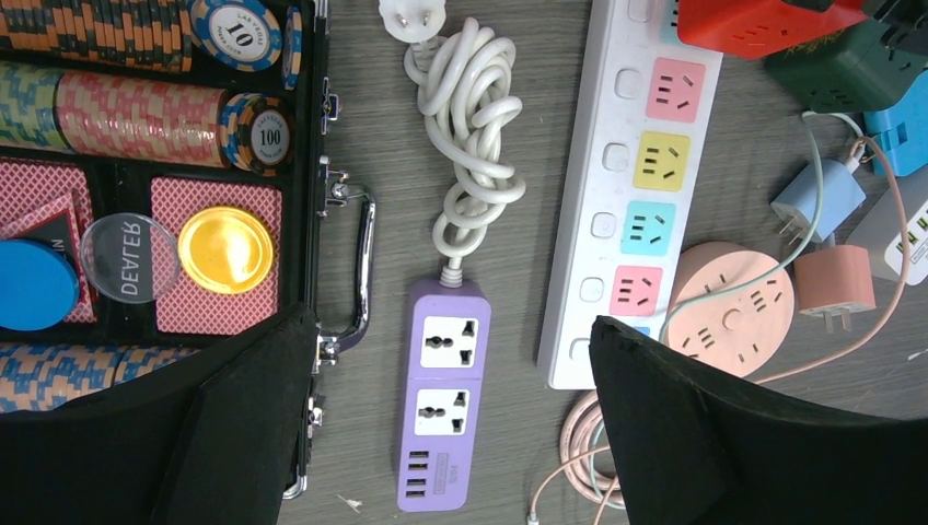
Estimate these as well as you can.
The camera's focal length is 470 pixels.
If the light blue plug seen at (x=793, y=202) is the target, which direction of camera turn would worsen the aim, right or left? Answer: left
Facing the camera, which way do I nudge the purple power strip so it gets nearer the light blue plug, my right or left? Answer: left
